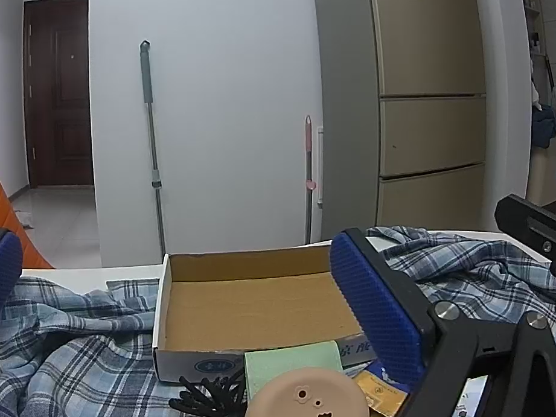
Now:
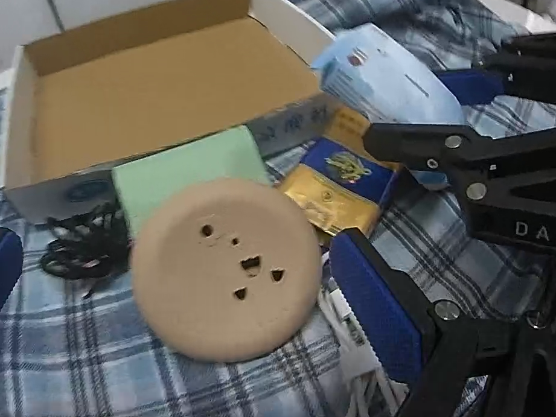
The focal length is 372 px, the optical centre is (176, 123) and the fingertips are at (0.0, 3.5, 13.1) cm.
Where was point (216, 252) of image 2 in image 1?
[305, 407]
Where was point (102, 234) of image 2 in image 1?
[223, 393]
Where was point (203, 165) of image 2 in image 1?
[304, 359]
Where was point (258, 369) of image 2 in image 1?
out of view
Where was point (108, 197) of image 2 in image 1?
[228, 373]
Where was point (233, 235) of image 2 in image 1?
[317, 399]
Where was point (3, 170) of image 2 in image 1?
[157, 336]
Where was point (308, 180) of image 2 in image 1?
[368, 380]
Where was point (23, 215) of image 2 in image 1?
[155, 372]
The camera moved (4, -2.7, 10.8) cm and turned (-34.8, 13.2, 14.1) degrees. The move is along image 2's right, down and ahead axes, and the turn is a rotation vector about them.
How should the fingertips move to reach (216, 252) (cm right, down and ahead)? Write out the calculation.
Match in image 1: (305, 407)
Lens distortion: too large to triangulate
Estimated depth ≈ 14.7 cm
Right of the camera ≈ 1.7 cm
Down from the camera ≈ 5.4 cm
Offset = (right, down, depth) - fingertips = (1.7, 5.4, 14.7) - (0.0, 3.5, 13.1) = (1.7, 1.9, 1.6) cm
If I closed now, would that point be between the fingertips? no
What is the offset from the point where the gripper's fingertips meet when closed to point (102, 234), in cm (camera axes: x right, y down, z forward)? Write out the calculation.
Match in image 1: (223, 393)
Lens distortion: too large to triangulate
Estimated depth ≈ 18.1 cm
Right of the camera ≈ -3.8 cm
Down from the camera ≈ 5.7 cm
Offset = (right, down, depth) - fingertips = (-3.8, 5.7, 18.1) - (0.0, 3.5, 13.1) = (-3.8, 2.2, 5.0) cm
If I closed now, would that point be between the fingertips? no
